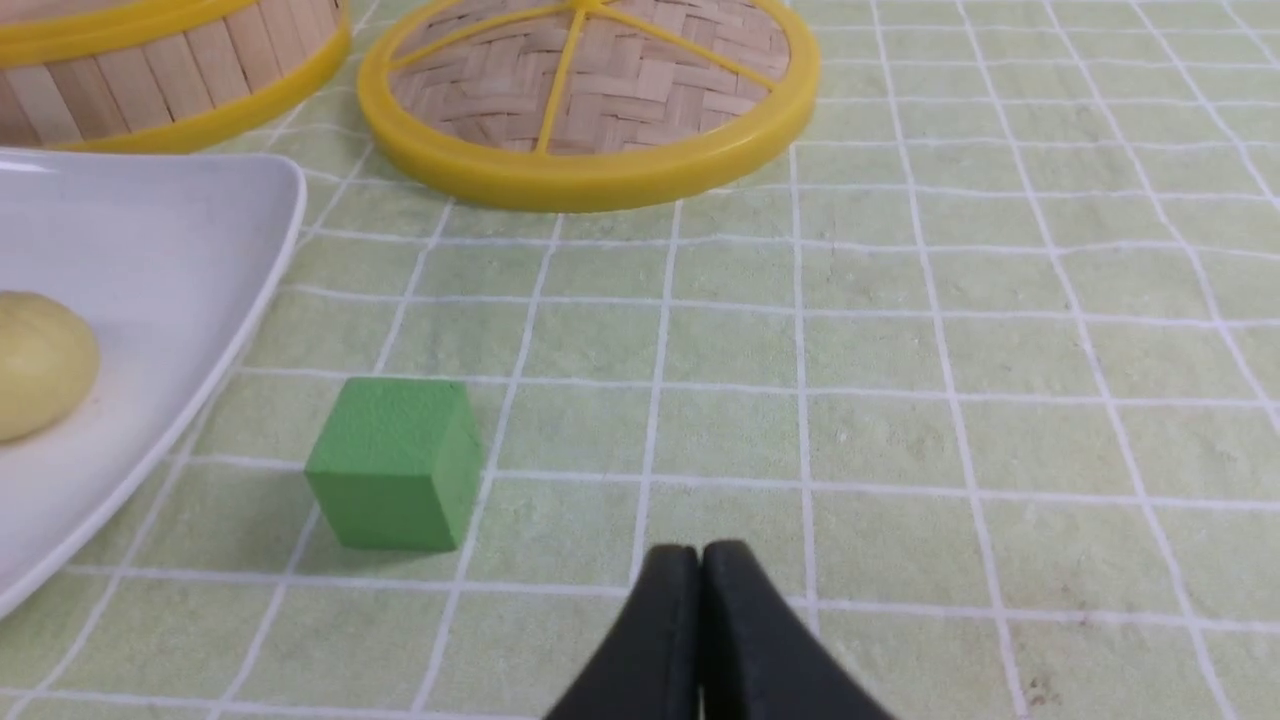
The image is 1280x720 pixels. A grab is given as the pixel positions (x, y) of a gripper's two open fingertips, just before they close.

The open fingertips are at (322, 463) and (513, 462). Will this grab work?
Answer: Yes

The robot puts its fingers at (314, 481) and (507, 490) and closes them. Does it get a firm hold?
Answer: Yes

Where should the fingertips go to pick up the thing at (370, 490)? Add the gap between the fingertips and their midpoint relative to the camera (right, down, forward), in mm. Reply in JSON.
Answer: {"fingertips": [[292, 449], [549, 465]], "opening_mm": 78, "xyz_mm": [-71, 24, 268]}

